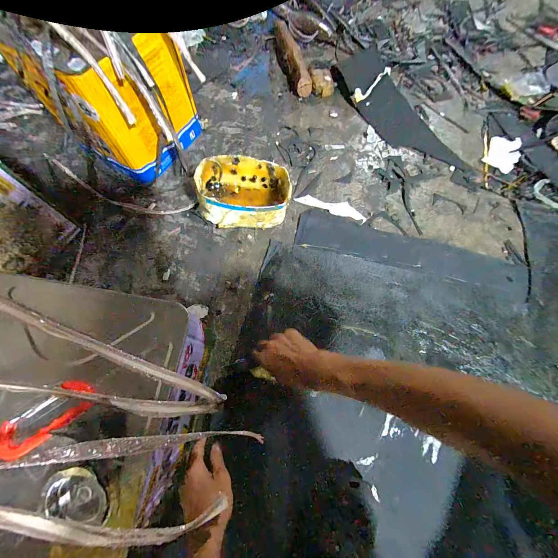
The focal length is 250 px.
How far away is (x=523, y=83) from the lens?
80.6 cm

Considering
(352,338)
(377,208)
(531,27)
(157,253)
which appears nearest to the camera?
(352,338)

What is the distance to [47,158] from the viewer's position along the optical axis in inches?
25.54

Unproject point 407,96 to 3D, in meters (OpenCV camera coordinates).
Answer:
(0.389, -0.555, 0.770)

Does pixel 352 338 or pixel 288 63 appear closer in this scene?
pixel 352 338

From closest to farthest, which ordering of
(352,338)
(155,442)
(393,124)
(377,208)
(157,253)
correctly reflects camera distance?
(155,442), (352,338), (157,253), (377,208), (393,124)

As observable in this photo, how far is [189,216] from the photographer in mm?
602

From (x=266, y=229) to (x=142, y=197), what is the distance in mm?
312

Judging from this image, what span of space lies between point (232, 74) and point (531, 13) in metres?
1.181

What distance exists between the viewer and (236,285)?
1.843ft

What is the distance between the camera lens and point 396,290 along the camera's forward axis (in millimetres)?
555

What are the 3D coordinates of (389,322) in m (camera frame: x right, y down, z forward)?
(0.230, 0.091, 0.528)

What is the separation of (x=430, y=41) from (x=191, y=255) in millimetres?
1136

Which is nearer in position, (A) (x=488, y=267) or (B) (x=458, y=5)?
(A) (x=488, y=267)

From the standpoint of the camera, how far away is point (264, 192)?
2.052 feet

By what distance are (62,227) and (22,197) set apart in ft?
0.296

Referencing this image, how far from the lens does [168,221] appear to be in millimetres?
597

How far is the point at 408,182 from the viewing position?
26.44 inches

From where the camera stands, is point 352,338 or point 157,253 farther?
point 157,253

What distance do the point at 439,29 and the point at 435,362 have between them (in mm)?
1195

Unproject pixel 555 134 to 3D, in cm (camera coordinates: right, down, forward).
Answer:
(80.5, -42.1, 73.7)

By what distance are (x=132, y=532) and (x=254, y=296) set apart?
0.390m

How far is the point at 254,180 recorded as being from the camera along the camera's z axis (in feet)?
1.986
